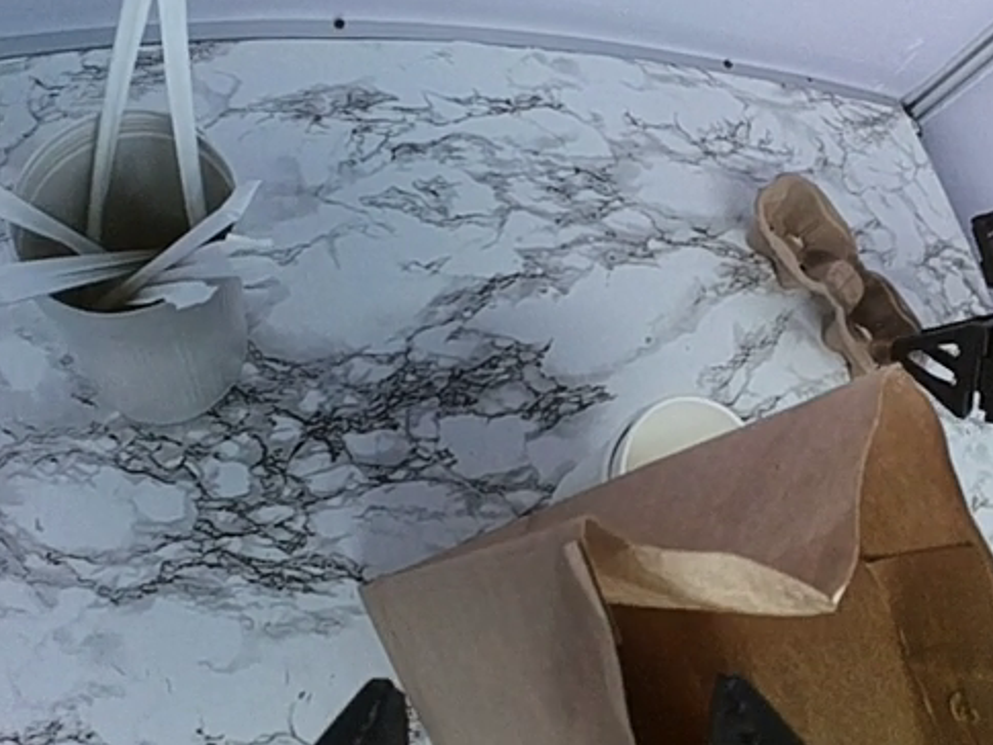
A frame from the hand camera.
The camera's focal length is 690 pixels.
Before grasping, the arm should get the brown paper bag at (803, 555) into the image centre. Should the camera yaw right or left?
right

Hit the brown paper bag at (803, 555) from its right side, as seen in the image: would it move toward the picture's middle?
yes

